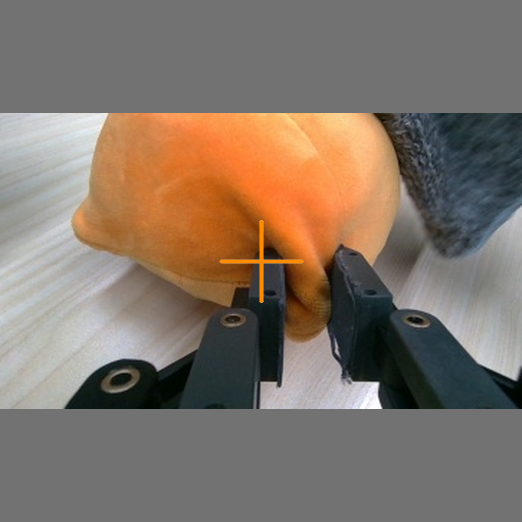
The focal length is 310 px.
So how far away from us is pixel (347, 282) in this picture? About 8 centimeters.
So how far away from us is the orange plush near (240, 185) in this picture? About 8 centimeters.
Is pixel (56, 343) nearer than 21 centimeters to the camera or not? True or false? True.
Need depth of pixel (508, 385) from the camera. About 6 centimeters.
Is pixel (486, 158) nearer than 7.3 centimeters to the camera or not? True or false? False.
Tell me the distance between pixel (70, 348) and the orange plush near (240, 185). About 11 centimeters.
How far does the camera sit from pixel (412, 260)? About 21 centimeters.
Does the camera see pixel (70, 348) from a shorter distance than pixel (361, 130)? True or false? False.
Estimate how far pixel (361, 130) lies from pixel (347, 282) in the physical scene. About 5 centimeters.
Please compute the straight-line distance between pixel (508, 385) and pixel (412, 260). About 16 centimeters.
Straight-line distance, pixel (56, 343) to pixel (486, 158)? About 21 centimeters.
